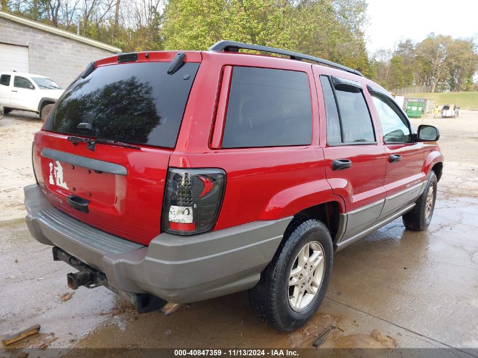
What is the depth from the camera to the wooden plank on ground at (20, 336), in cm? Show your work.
Opposite edges: (2, 343), (40, 327)
Real size parallel to the image plane ~ 28.7 cm
Apparent size = sqrt((40 - 2)**2 + (343 - 327)**2) = 41 px
Focal length ~ 360 px
Depth = focal length * real size / apparent size = 360 * 28.7 / 41 = 252.0 cm
